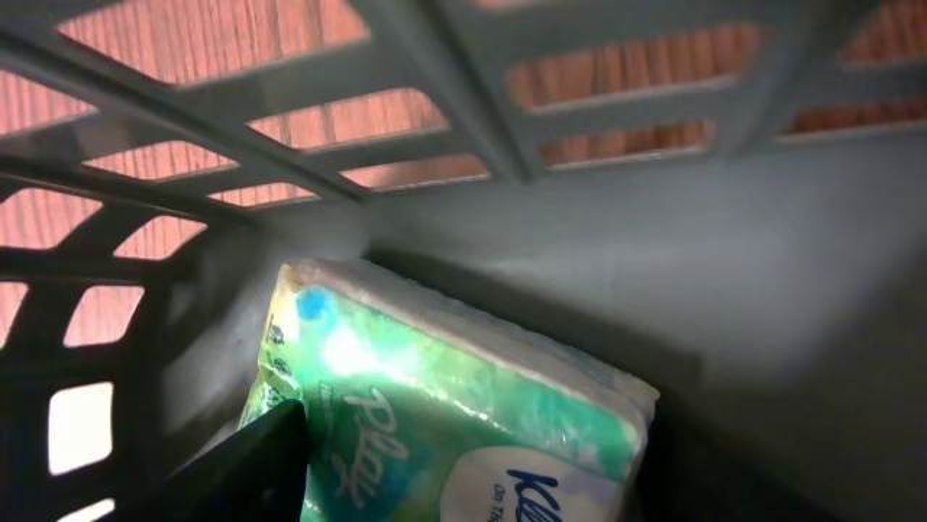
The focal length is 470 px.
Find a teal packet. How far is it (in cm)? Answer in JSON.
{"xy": [478, 425], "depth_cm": 7.6}
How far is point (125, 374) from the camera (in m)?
0.118
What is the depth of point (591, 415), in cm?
7.1
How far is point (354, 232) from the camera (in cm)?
11.0
